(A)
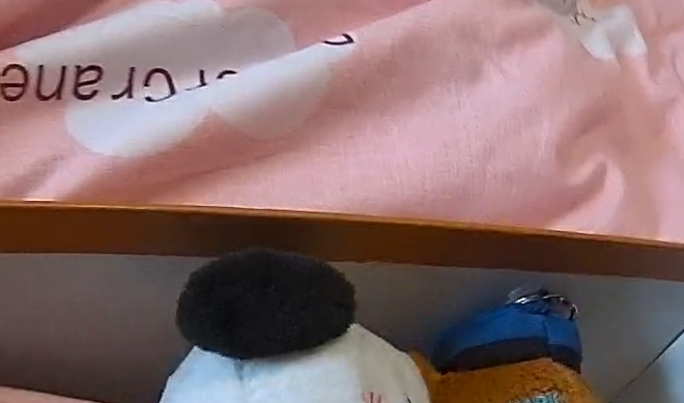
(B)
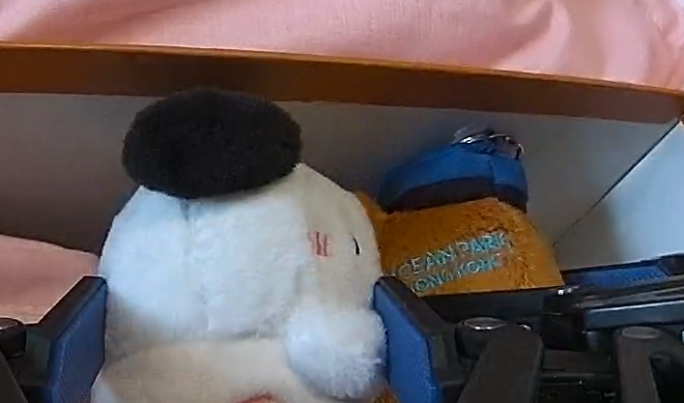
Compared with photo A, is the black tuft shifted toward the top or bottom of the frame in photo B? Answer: top
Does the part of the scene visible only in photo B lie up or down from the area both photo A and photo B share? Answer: down
